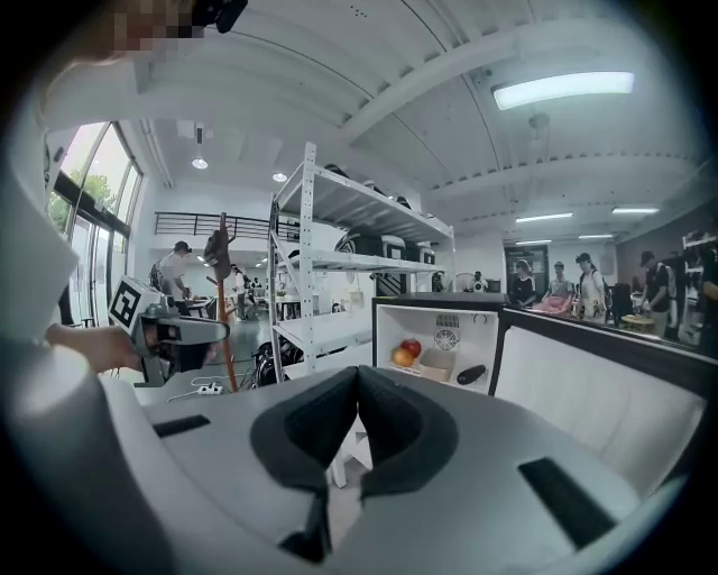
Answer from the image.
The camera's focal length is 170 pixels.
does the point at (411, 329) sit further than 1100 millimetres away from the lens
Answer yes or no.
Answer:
no
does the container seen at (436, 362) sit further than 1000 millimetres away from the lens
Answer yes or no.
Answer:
no
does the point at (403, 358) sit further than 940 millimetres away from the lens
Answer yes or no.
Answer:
no
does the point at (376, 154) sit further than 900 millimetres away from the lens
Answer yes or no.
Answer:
yes
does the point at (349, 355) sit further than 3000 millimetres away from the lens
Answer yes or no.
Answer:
no
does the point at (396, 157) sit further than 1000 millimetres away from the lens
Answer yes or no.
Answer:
yes
